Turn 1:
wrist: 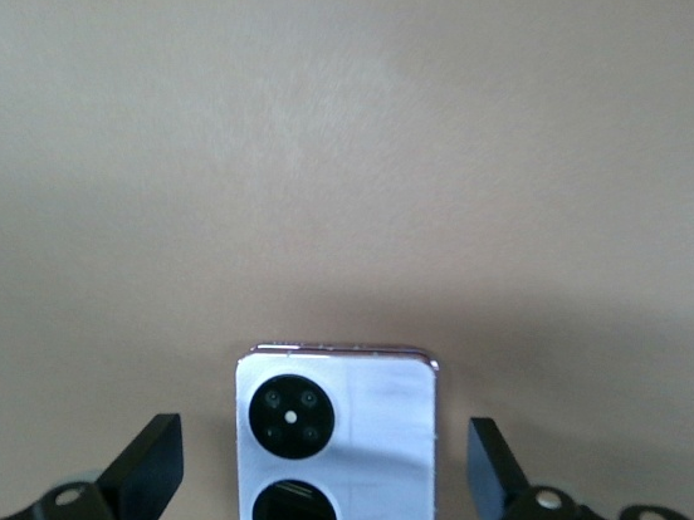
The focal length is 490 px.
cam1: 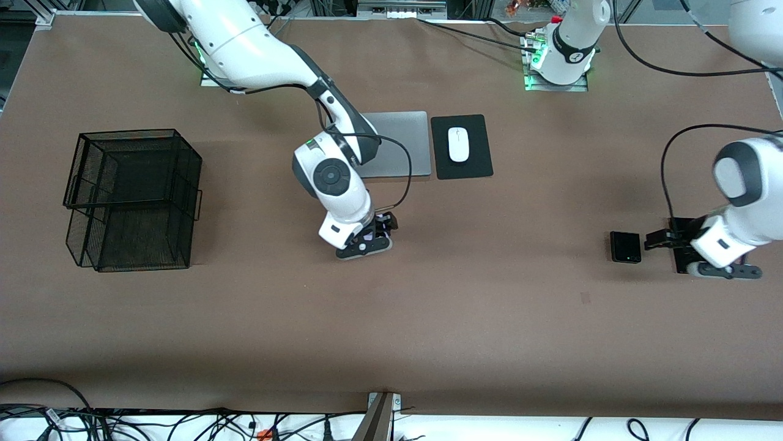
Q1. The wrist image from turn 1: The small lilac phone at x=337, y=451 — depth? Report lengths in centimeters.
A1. 17.7 cm

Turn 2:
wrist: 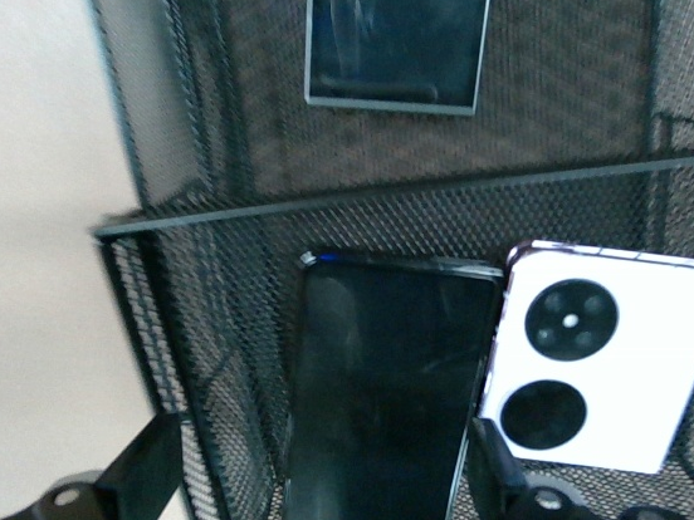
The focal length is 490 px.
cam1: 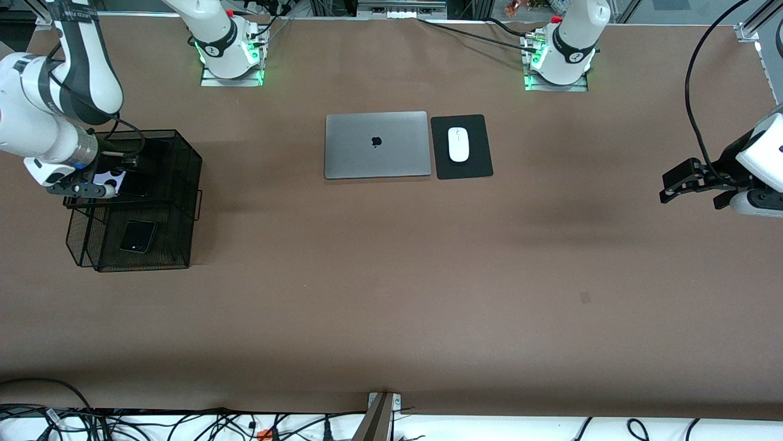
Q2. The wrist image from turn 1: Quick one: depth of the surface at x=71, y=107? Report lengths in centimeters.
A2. 20.1 cm

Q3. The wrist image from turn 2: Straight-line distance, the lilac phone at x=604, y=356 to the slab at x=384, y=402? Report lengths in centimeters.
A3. 8.4 cm

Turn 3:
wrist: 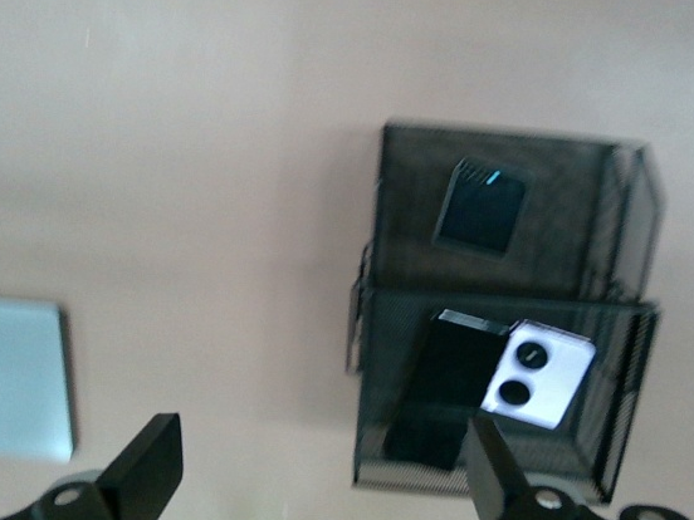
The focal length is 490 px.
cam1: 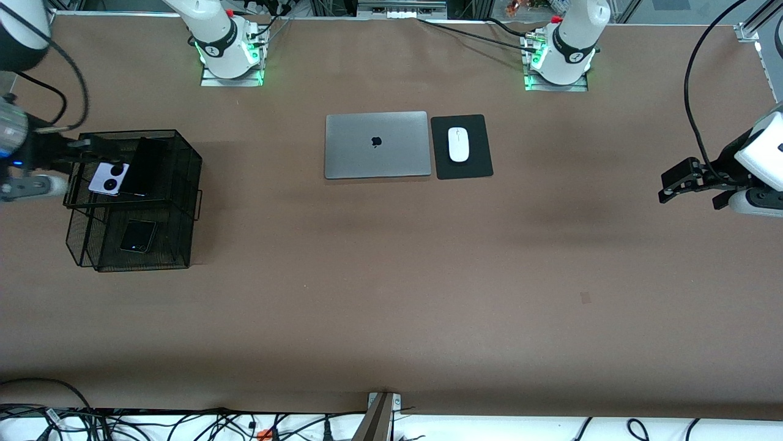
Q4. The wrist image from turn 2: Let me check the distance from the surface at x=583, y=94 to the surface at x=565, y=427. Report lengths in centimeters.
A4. 18.8 cm

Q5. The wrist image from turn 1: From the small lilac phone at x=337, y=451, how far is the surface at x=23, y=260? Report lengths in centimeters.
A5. 15.5 cm

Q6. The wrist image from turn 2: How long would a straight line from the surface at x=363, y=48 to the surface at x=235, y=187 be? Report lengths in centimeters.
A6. 12.2 cm

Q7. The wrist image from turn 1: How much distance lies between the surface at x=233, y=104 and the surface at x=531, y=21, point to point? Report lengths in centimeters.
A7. 11.5 cm

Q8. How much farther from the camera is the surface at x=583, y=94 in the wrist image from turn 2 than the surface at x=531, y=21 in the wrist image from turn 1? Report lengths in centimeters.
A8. 9.9 cm

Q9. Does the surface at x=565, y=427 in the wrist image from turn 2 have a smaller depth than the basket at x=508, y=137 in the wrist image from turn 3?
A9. Yep

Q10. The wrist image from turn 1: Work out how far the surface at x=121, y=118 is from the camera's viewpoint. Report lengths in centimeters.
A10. 19.8 cm

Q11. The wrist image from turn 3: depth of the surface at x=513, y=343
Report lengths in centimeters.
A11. 42.5 cm

